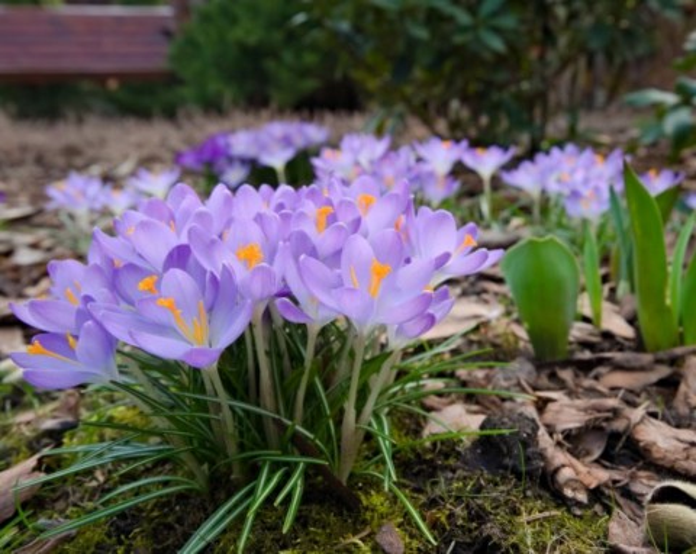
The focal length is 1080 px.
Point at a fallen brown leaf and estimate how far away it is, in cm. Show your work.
Location: (635, 377)
Opposite edges: (599, 383), (673, 371)
Size in pixels = √((673 - 599)² + (383 - 371)²) = 75 px
True size ≈ 3.2 cm
Distance = focal length × true size / size in pixels = 1080 × 3.2 / 75 = 46.1 cm
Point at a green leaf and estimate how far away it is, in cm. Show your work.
Location: (650, 266)
Opposite edges: (627, 166), (661, 348)
Size in pixels = √((661 - 627)² + (348 - 166)²) = 185 px
True size ≈ 7.9 cm
Distance = focal length × true size / size in pixels = 1080 × 7.9 / 185 = 46.1 cm
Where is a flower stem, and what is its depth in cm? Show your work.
Location: (351, 414)
Opposite edges: (344, 483), (360, 334)
Size in pixels = √((360 - 344)² + (483 - 334)²) = 150 px
True size ≈ 5.1 cm
Distance = focal length × true size / size in pixels = 1080 × 5.1 / 150 = 36.7 cm
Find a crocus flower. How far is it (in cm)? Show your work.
Location: (181, 316)
Opposite edges: (97, 319), (251, 311)
Size in pixels = √((251 - 97)² + (319 - 311)²) = 154 px
True size ≈ 4.7 cm
Distance = focal length × true size / size in pixels = 1080 × 4.7 / 154 = 33.0 cm
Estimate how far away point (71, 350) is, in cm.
34.6
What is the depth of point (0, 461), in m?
0.44
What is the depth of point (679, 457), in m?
0.40
